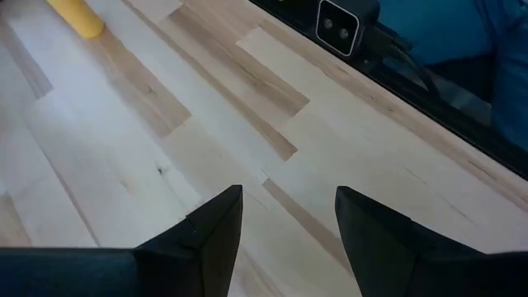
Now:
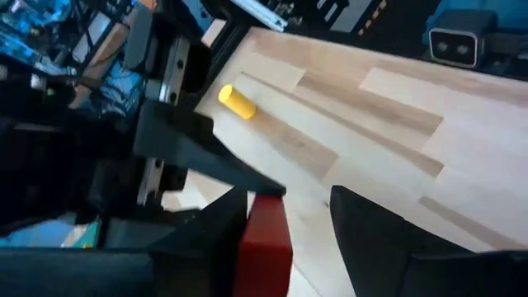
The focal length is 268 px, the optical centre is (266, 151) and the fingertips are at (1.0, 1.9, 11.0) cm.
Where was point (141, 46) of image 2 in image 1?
out of view
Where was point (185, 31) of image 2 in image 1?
out of view
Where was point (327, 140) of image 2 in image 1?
[183, 93]
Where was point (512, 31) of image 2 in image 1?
[387, 31]
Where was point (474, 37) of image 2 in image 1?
[357, 22]
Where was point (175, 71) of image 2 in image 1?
out of view
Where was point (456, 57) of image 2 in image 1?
[336, 40]
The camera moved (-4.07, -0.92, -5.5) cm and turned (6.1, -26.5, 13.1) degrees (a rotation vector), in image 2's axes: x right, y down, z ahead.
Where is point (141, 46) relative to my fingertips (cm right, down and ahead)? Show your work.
Same point in image 1: out of view, so can't triangulate
Depth by eye ~ 13.6 cm
Right of the camera = (x - centre x) * depth / focal length = (141 - 266) * 13.6 / 268 = -6.3 cm
Down from the camera = (y - centre y) * depth / focal length = (46 - 151) * 13.6 / 268 = -5.3 cm
From the fingertips = (right, down, depth) - fingertips = (-6.3, -5.3, 13.6) - (1.0, 1.9, 11.0) = (-7.3, -7.2, 2.6) cm
Between the fingers? no
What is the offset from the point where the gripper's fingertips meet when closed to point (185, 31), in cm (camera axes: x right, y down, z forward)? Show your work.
Same point in image 1: out of view, so can't triangulate
Depth by eye ~ 15.4 cm
Right of the camera = (x - centre x) * depth / focal length = (185 - 266) * 15.4 / 268 = -4.7 cm
Down from the camera = (y - centre y) * depth / focal length = (31 - 151) * 15.4 / 268 = -6.9 cm
From the fingertips = (right, down, depth) - fingertips = (-4.7, -6.9, 15.4) - (1.0, 1.9, 11.0) = (-5.7, -8.8, 4.4) cm
Between the fingers? no
